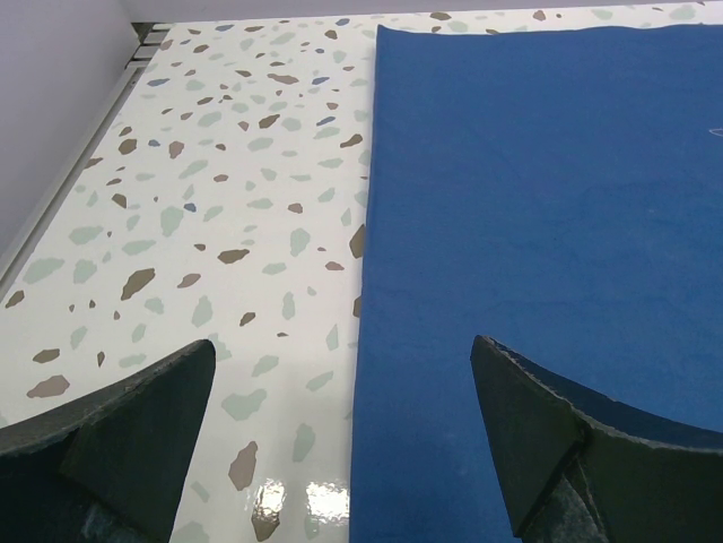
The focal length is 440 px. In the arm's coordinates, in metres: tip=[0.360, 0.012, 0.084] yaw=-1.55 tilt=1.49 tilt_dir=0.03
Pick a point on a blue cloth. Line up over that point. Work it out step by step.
Blue cloth: at (546, 217)
Spot straight below the gripper: (363, 419)
Gap right in the picture: about 0.112 m
Gap up in the picture: about 0.119 m
Picture right, in the arm's axes = (cos(yaw), sin(yaw)) = (cos(-1.55), sin(-1.55)) = (0.021, -1.000)
Picture up, in the arm's axes = (-sin(yaw), cos(yaw)) = (1.000, 0.021)
Move = gap right * picture right + gap up * picture up = 0.112 * (0.021, -1.000) + 0.119 * (1.000, 0.021) = (0.121, -0.110) m
Goal = tip + move = (0.360, 0.012) + (0.121, -0.110) = (0.481, -0.098) m
Distance to move = sqrt(0.121^2 + (-0.110)^2) = 0.164 m
Lined up to begin with (within 0.02 m)? 0.164 >= 0.02, so no
